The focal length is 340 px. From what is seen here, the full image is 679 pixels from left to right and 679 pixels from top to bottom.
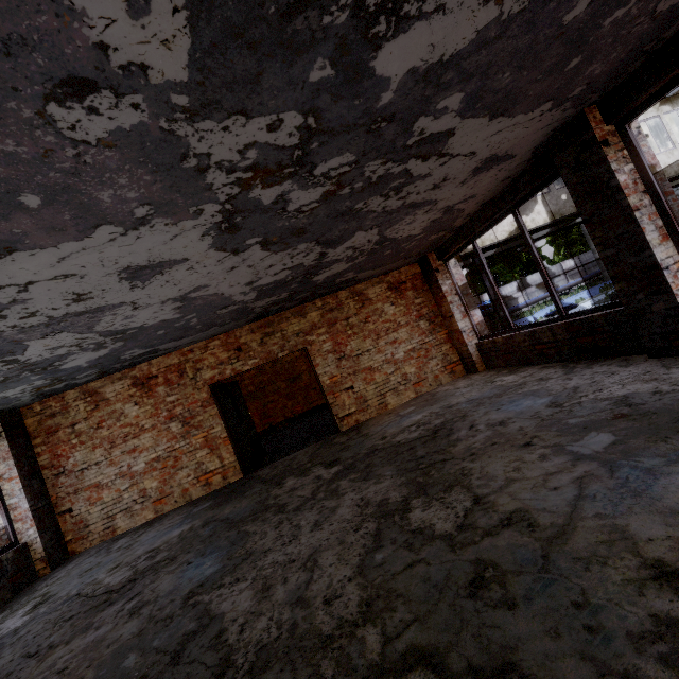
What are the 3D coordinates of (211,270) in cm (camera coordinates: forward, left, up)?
(427, 161, 87)

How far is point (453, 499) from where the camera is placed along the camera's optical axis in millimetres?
3018

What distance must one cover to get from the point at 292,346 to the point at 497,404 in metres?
4.72

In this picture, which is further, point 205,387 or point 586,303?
point 586,303

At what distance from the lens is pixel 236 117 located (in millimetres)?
2174

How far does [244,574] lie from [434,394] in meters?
5.74

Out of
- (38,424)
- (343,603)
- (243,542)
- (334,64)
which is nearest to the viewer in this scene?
(334,64)

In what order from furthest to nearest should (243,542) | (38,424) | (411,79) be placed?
1. (38,424)
2. (243,542)
3. (411,79)

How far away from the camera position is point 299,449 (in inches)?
317

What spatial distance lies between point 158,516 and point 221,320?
439cm

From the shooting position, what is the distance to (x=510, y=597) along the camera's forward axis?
180 centimetres

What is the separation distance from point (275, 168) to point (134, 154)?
1060 millimetres

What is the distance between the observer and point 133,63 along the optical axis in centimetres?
163

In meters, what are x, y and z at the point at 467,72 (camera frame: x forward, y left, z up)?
(2.65, -1.00, 2.08)

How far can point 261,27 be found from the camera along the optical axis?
1706mm

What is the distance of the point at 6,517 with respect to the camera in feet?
20.4

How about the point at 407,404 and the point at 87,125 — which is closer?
the point at 87,125

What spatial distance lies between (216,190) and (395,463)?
3.77m

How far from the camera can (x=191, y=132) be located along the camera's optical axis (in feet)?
7.04

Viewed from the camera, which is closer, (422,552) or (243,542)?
(422,552)

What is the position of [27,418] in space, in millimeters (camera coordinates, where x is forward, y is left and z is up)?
(7062, 6500, -1644)

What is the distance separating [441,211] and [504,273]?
3863 cm

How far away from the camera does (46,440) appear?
278 inches
